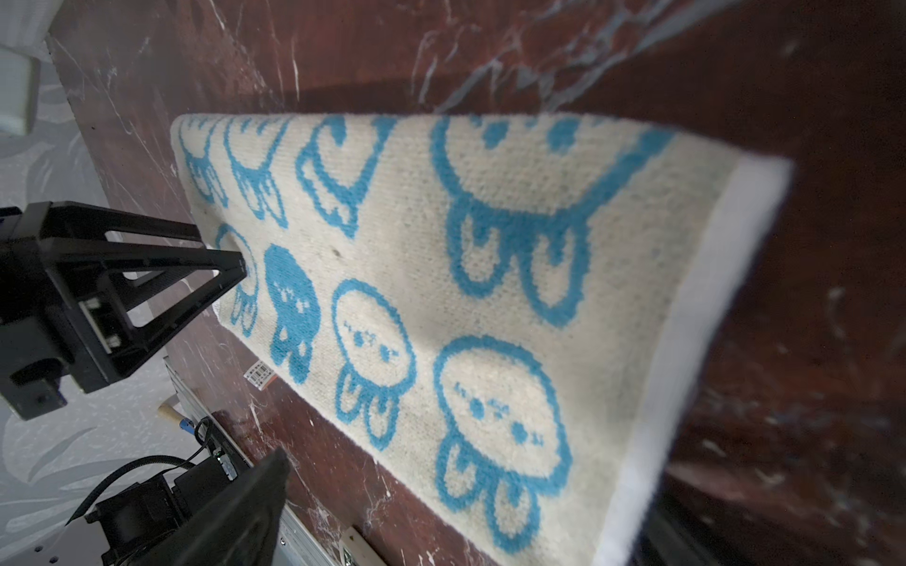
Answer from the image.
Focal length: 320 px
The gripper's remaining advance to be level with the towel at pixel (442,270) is 2.3 centimetres.
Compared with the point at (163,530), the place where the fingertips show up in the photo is higher.
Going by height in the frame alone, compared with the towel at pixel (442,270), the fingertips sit lower.
